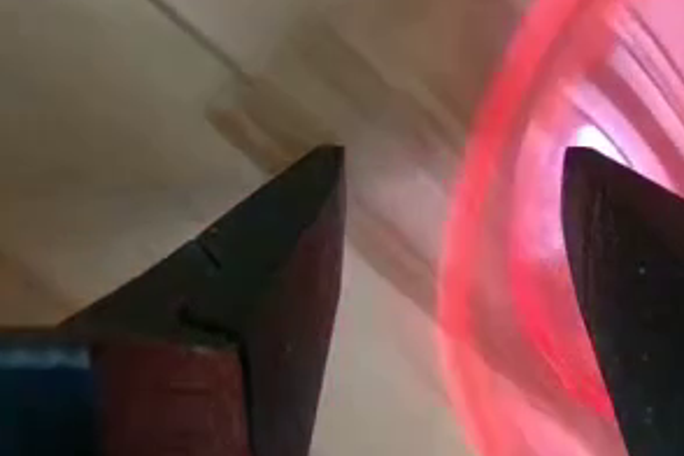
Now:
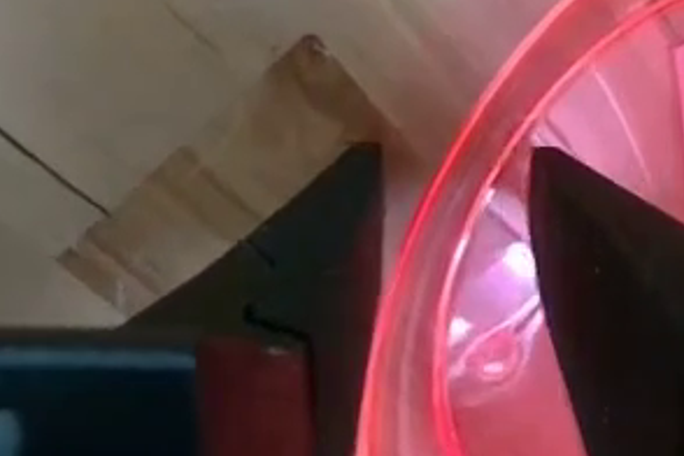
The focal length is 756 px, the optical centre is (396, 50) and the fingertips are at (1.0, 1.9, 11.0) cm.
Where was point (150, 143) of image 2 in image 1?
[285, 5]
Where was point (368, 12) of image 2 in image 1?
out of view
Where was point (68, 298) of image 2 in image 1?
[216, 148]
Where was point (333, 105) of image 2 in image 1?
out of view
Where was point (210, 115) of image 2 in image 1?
out of view
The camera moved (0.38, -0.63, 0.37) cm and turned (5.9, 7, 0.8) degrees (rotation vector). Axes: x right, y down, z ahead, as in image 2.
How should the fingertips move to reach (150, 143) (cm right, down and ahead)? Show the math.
Match in image 1: (285, 5)
Lens distortion: small
Corrected for the turn = (285, 5) rotated by (-5.9, -7, -0.8) degrees = (188, 85)
Parallax in y = 85 - 143 = -58 px
Pixels from centre = 85 - 50 = 35 px
Depth = (focal length * move down - pixels from centre * move ahead) / parallax = (756 * (-0.63) - 35 * 0.37) / (-58) = (-476.28 - 12.95) / (-58) = -489.23 / (-58) = 8.4 cm
Right of the camera = (x - centre x) * depth / focal length = (150 - 396) * 8.4 / 756 = -2.7 cm
Down from the camera = (y - centre y) * depth / focal length = (143 - 50) * 8.4 / 756 = 1.0 cm
From the fingertips = (right, down, depth) - fingertips = (-2.7, 1.0, 8.4) - (1.0, 1.9, 11.0) = (-3.7, -0.9, -2.6) cm
If I closed now, would that point be between the fingertips? maybe
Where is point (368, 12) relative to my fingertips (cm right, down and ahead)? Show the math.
Match in image 1: out of view, so can't triangulate
Depth ≈ 9.8 cm
Right of the camera = (x - centre x) * depth / focal length = (368 - 396) * 9.8 / 756 = -0.4 cm
Down from the camera = (y - centre y) * depth / focal length = (12 - 50) * 9.8 / 756 = -0.5 cm
From the fingertips = (right, down, depth) - fingertips = (-0.4, -0.5, 9.8) - (1.0, 1.9, 11.0) = (-1.4, -2.4, -1.2) cm
If I closed now, would that point be between the fingertips? no
